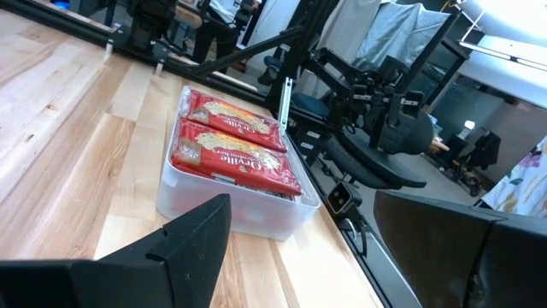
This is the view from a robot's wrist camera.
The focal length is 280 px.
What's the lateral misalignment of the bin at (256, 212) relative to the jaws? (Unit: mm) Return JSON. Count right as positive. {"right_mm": -33}
